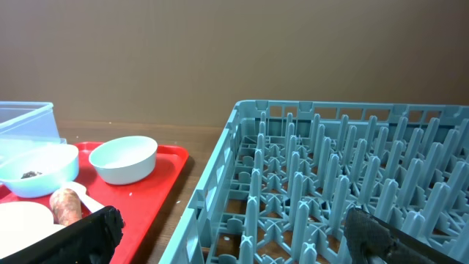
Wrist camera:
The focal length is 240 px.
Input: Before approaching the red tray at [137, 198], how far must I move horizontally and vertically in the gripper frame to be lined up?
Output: Left by 15.7 centimetres / down by 19.1 centimetres.
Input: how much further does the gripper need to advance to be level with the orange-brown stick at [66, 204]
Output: Roughly 18.7 centimetres.
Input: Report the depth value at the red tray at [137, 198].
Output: Roughly 38.9 centimetres.
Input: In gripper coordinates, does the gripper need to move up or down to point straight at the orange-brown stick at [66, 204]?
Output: Down.
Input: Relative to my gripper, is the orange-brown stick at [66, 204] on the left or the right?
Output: Left.
